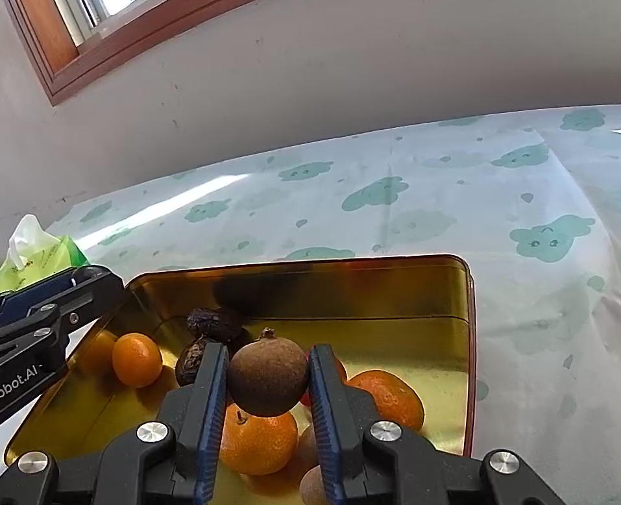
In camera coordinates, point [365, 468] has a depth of 71 mm.
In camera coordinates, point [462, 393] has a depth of 184 mm.
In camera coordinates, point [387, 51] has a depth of 523 mm.
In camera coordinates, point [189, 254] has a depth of 390 mm.
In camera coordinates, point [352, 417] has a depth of 84 mm.
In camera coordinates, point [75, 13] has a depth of 730 mm.
